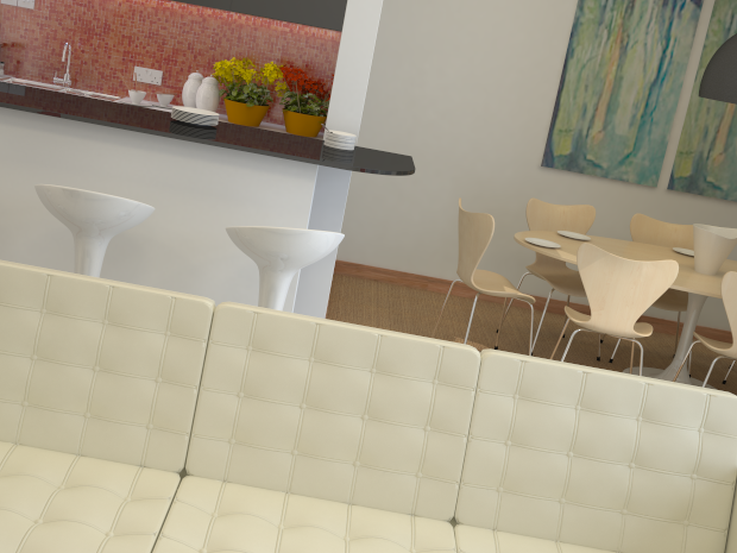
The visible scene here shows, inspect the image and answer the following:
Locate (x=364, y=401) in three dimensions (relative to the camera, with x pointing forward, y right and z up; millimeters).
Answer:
(3024, -13, -358)

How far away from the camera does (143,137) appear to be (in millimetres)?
4305

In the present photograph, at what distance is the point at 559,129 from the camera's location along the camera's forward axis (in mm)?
7370

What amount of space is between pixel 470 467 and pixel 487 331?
3883 millimetres

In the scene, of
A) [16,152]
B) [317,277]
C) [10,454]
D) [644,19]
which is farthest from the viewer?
[644,19]

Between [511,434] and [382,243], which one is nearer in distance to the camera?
[511,434]

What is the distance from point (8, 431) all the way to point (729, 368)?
17.6ft

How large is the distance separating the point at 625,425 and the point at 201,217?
207 cm

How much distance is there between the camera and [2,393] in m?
2.97

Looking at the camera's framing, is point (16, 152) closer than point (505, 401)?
No

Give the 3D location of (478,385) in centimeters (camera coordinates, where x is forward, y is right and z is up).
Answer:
(304, 32, -31)

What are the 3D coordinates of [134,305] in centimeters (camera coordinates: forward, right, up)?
(300, -67, -8)

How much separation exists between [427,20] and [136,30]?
2014 mm

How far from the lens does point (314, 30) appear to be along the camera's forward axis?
724 centimetres

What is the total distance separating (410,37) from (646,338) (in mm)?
2672

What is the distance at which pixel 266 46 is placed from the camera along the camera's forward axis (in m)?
7.26

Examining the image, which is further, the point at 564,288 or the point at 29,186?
the point at 564,288

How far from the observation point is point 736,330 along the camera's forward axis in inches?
216

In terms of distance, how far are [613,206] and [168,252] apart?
4053 mm

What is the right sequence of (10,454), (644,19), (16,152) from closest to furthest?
(10,454) → (16,152) → (644,19)

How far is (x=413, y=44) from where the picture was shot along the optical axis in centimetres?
726

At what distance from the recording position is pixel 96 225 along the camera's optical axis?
388cm

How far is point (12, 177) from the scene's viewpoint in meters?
4.35
